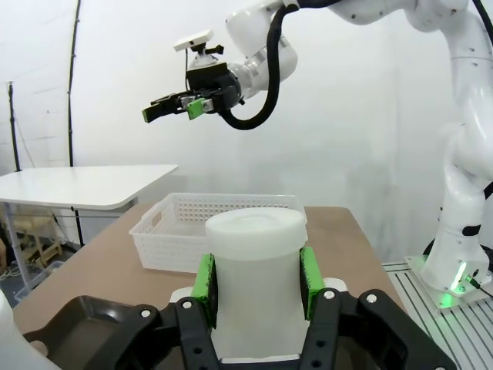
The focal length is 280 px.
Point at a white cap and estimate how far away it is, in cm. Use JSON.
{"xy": [249, 234], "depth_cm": 11.7}
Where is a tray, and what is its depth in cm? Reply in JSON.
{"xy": [86, 321], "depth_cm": 30.8}
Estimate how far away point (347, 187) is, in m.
1.438
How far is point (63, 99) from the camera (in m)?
1.712
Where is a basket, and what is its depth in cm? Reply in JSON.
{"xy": [170, 240], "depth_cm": 42.0}
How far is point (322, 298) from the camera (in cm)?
10.2
